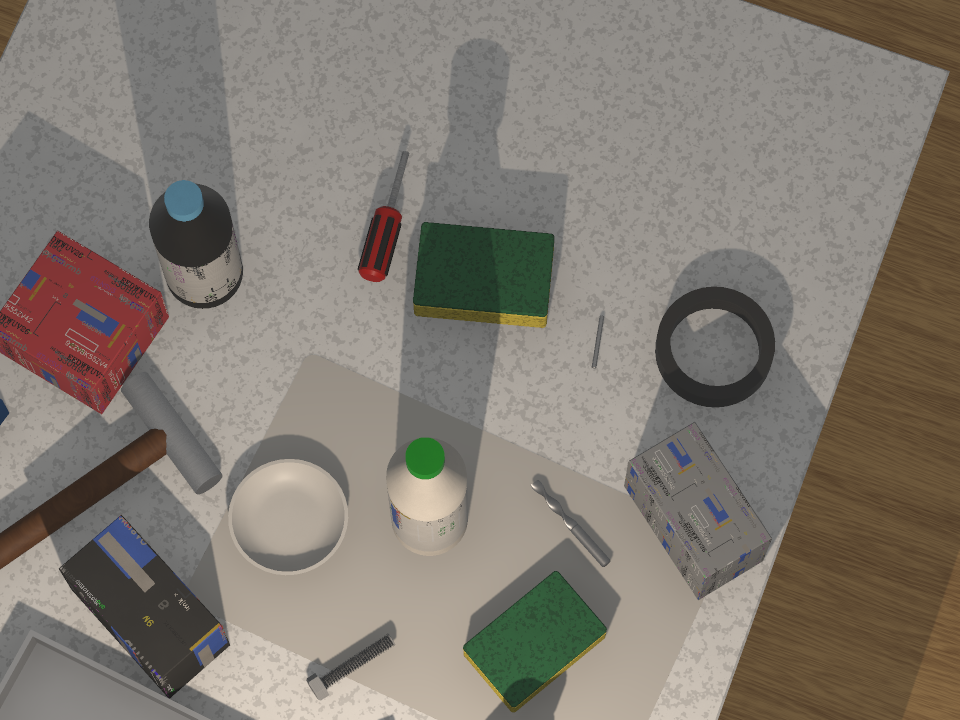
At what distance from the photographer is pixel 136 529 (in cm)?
231.1

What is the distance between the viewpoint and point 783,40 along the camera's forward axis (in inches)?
96.27

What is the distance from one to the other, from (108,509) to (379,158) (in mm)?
382

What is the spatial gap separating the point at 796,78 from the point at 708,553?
46.0 cm

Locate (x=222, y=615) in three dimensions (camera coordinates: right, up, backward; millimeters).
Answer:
(-210, -209, -2288)

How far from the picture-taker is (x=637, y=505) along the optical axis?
2.312 metres

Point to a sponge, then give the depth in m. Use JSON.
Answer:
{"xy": [534, 641], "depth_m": 2.252}

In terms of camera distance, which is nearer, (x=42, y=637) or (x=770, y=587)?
(x=42, y=637)

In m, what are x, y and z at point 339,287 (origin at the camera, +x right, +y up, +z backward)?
(-0.119, 0.061, -2.376)

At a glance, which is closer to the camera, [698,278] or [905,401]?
[698,278]

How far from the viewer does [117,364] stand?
2.304 meters

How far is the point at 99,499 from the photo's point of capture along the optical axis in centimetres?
230.4

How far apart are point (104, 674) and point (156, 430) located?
206 millimetres

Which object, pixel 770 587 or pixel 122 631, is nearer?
pixel 122 631

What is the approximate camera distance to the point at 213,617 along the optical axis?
2.211m

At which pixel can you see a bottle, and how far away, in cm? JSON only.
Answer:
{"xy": [196, 244], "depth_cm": 224.5}

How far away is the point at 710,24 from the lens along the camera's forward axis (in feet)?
8.038

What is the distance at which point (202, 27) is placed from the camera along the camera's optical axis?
2.450m

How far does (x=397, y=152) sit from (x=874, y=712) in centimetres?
93.5
